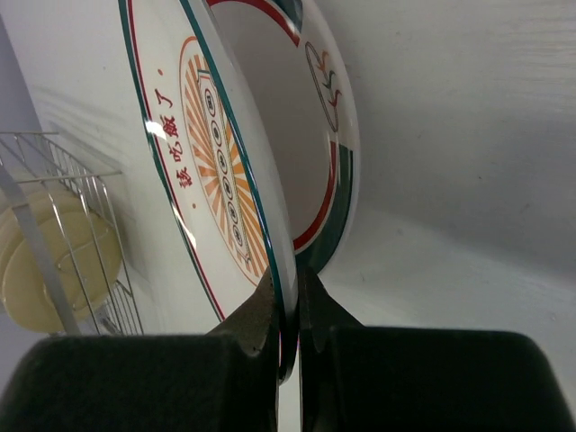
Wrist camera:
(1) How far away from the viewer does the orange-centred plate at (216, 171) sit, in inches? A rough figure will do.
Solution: It's about 8 inches away.
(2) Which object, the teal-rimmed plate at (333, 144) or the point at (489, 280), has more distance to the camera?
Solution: Looks like the teal-rimmed plate at (333, 144).
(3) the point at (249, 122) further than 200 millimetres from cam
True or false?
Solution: False.
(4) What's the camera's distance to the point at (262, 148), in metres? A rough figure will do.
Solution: About 0.10 metres from the camera.
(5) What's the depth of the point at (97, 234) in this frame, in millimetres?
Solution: 445 millimetres, roughly.
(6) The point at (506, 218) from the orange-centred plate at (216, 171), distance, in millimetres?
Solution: Around 138 millimetres, point to point.
